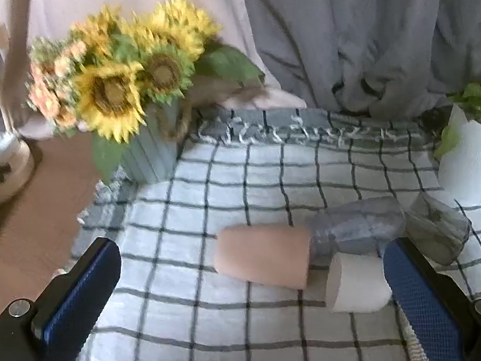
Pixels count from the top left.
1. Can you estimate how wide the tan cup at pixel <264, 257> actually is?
Approximately 2.7 in.
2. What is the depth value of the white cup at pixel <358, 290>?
Approximately 11.8 in.
